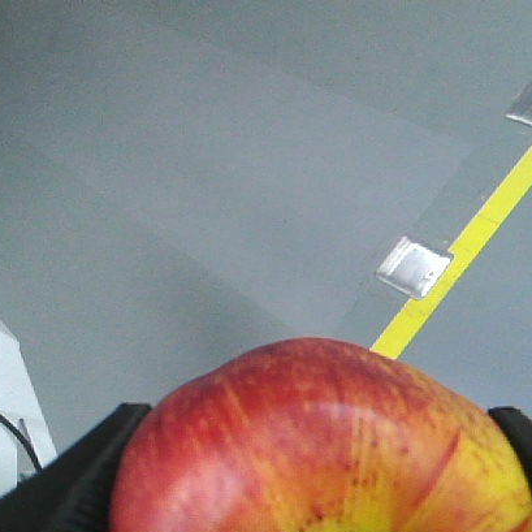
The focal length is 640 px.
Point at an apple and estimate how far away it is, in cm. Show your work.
Location: (314, 484)
Edge pixels: (116, 481), (526, 481)
Span in pixels = 526 - 116 = 410 px
Actual span: about 6.3 cm
Distance from the camera = focal length * actual span / span in pixels = 640 * 6.3 / 410 = 9.8 cm
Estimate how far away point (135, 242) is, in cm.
159.6
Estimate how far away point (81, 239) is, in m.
1.666
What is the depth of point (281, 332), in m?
1.321
